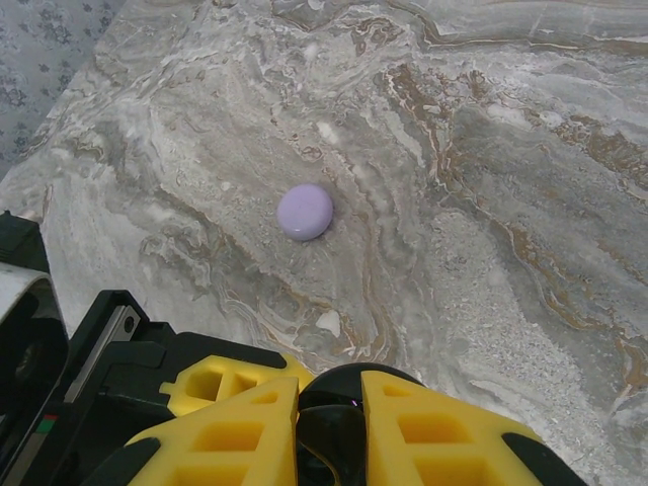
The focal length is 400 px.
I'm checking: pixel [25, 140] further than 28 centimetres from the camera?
Yes
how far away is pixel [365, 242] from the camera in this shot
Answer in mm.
~324 millimetres
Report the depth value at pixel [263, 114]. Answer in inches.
~16.2 inches
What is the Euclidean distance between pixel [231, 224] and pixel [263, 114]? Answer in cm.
~12.4 centimetres
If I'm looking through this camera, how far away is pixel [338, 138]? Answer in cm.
~36.9 centimetres
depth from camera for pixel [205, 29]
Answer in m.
~0.499 metres
